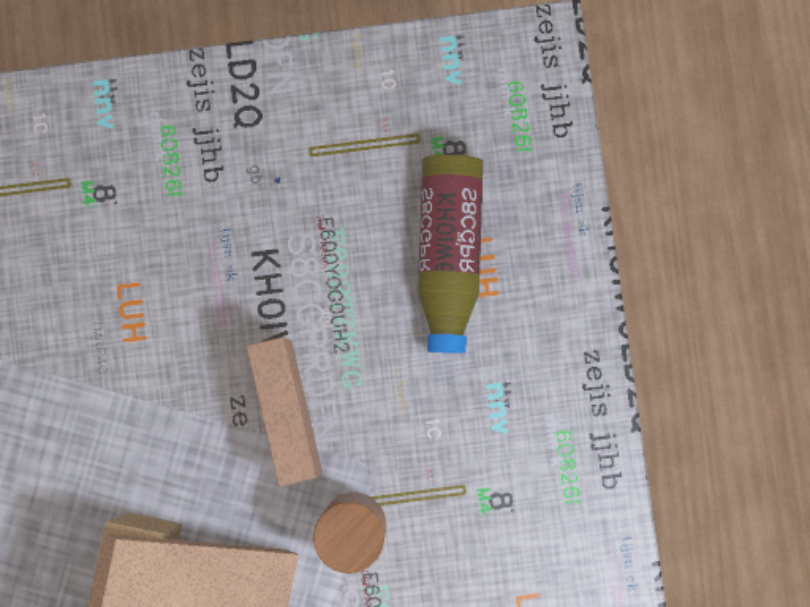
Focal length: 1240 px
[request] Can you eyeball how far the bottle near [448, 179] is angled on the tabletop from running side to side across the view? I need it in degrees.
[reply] 88 degrees
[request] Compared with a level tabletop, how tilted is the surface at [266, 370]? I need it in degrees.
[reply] 0 degrees
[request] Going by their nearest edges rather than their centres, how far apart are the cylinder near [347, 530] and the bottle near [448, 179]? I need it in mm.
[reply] 120 mm
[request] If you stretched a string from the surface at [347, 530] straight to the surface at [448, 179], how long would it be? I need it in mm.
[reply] 271 mm
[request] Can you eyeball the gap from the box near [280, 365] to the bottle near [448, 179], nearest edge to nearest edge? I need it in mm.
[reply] 100 mm
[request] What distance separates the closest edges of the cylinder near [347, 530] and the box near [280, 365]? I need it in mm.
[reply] 23 mm
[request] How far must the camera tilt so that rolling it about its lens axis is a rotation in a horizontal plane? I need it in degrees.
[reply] 4 degrees
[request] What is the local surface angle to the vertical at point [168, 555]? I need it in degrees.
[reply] 49 degrees
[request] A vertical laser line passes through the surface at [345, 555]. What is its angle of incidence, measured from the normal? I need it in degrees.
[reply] 0 degrees
